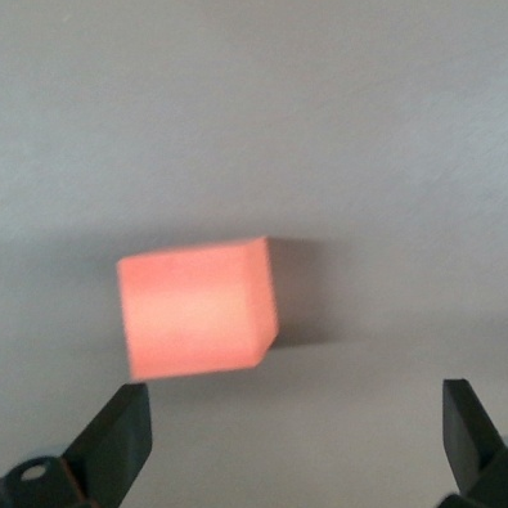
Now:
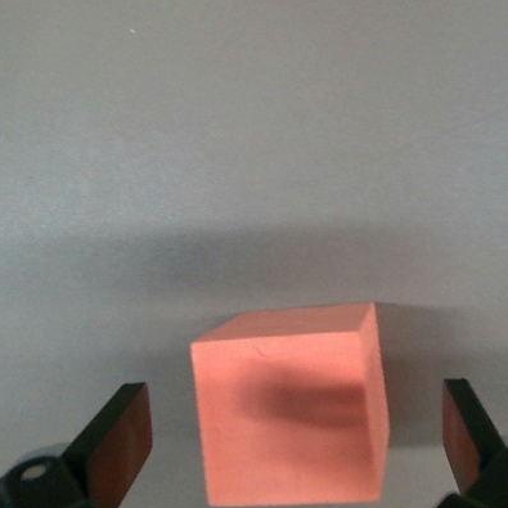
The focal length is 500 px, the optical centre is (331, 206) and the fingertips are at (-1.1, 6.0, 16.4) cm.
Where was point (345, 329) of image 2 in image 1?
[236, 245]
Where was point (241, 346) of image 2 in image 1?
[157, 260]
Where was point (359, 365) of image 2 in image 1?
[244, 271]
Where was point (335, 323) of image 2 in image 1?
[230, 245]
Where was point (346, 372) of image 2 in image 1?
[235, 275]
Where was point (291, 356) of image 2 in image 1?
[194, 264]
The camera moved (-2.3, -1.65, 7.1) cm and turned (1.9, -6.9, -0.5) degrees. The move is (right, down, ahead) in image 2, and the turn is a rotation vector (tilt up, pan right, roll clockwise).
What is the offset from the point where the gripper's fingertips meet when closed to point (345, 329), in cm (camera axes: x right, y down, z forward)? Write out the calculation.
Same point in image 1: (236, 245)
Lens distortion: small
With the camera's turn undone = (236, 245) rotated by (-1.9, 6.9, 0.5) degrees = (297, 260)
Disparity in y = 260 − 329 = -69 px
Pixels from centre = 260 − 206 = 54 px
Depth = (focal length × move down − pixels from centre × move ahead) / disparity = (500 × (-1.65) − 54 × 7.1) / (-69) = (-825 − 383.4) / (-69) = -1208.4 / (-69) = 17.5 cm
Right of the camera = (x − centre x) × depth / focal length = (345 − 331) × 17.5 / 500 = 0.5 cm
Down from the camera = (y − centre y) × depth / focal length = (329 − 206) × 17.5 / 500 = 4.3 cm
From the fingertips = (right, down, depth) − fingertips = (0.5, 4.3, 17.5) − (-1.1, 6.0, 16.4) = (1.6, -1.7, 1.1) cm
Would closing now pinch that exact spot? maybe
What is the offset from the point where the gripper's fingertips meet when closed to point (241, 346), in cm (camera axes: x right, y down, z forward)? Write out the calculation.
Same point in image 1: (157, 260)
Lens distortion: small
With the camera's turn undone = (157, 260) rotated by (-1.9, 6.9, 0.5) degrees = (221, 274)
Disparity in y = 274 − 346 = -72 px
Pixels from centre = 274 − 206 = 68 px
Depth = (focal length × move down − pixels from centre × move ahead) / disparity = (500 × (-1.65) − 68 × 7.1) / (-72) = (-825 − 482.8) / (-72) = -1307.8 / (-72) = 18.2 cm
Right of the camera = (x − centre x) × depth / focal length = (241 − 331) × 18.2 / 500 = -3.3 cm
Down from the camera = (y − centre y) × depth / focal length = (346 − 206) × 18.2 / 500 = 5.1 cm
From the fingertips = (right, down, depth) − fingertips = (-3.3, 5.1, 18.2) − (-1.1, 6.0, 16.4) = (-2.2, -0.9, 1.8) cm
Would closing now pinch that exact spot? no
